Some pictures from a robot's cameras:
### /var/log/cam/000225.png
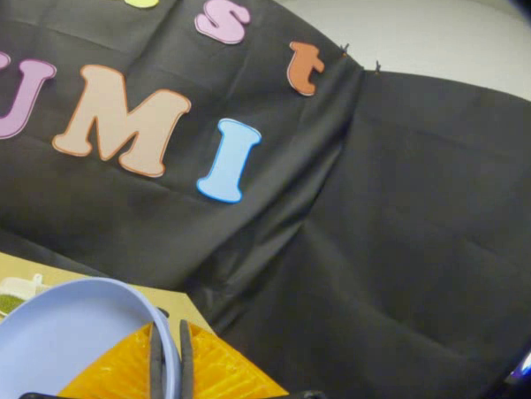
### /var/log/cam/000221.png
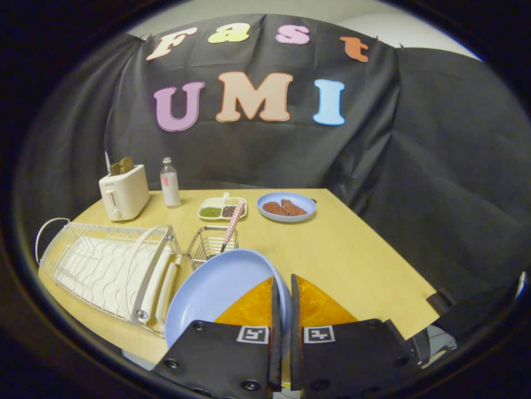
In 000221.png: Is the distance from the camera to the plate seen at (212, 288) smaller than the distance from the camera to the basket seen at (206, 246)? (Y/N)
Y
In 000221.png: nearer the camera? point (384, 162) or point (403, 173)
point (403, 173)
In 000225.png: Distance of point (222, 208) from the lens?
roughly 1000 millimeters
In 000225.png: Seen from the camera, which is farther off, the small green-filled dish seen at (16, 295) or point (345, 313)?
point (345, 313)
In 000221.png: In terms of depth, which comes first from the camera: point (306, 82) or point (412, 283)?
point (412, 283)
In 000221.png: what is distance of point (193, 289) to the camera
roughly 209 millimeters
